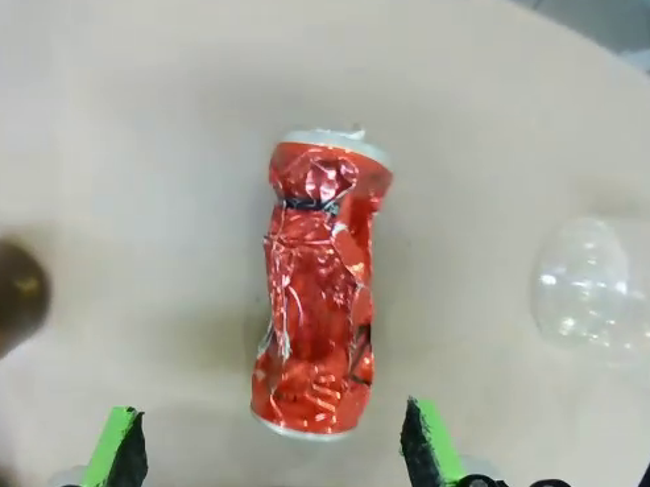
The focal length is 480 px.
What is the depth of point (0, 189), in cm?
21.8
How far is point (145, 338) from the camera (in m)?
0.24
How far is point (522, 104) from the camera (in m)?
0.22
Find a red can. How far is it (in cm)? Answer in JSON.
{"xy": [319, 300], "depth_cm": 19.1}
